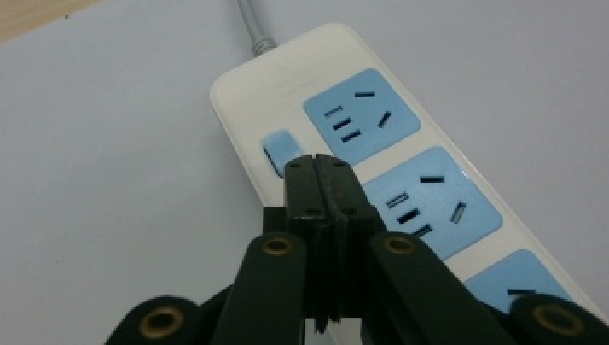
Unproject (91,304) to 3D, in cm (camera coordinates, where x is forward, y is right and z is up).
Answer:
(15.2, -9.0, -5.6)

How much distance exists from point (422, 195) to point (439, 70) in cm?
8.7

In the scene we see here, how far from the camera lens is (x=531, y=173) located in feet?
0.53

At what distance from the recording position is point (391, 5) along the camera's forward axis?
20.8 centimetres

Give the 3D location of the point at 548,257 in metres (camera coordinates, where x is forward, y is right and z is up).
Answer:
(0.118, 0.075, -0.026)

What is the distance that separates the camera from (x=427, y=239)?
0.12 metres

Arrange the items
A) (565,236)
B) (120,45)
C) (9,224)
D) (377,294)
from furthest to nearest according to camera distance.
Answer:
(120,45) > (9,224) > (565,236) > (377,294)

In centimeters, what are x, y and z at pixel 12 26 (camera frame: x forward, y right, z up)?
(26.5, -22.2, 11.1)

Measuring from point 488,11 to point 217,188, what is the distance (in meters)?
0.17

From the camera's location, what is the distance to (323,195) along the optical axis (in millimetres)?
87

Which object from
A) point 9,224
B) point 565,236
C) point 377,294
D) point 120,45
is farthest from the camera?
point 120,45

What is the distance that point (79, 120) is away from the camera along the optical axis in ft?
0.64

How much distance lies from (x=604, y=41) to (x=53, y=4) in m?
0.36

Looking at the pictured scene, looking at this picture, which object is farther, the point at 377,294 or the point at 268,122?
the point at 268,122

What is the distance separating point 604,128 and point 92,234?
232mm

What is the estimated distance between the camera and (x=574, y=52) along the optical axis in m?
0.18

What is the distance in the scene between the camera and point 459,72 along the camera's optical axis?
0.18m

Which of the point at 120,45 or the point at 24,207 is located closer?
the point at 24,207

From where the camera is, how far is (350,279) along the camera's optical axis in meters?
0.08

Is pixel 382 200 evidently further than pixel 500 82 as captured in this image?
No

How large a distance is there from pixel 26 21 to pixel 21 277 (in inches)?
8.33

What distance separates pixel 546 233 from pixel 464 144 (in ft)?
0.15

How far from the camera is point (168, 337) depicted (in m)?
0.05
